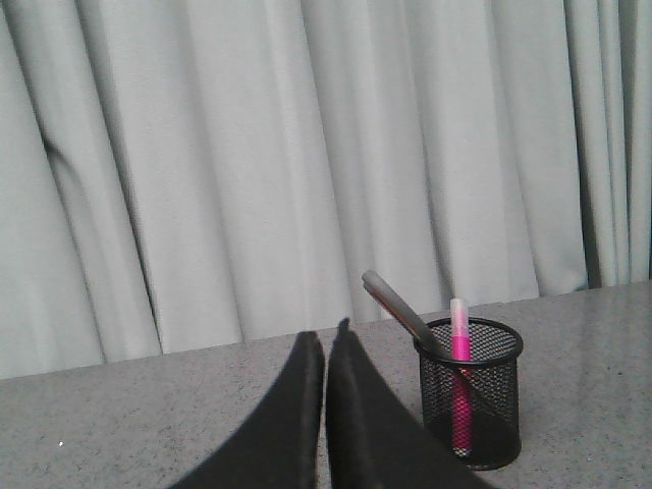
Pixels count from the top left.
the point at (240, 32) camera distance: 64 cm
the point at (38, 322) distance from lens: 63 cm
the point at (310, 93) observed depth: 63 cm
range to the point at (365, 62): 64 cm
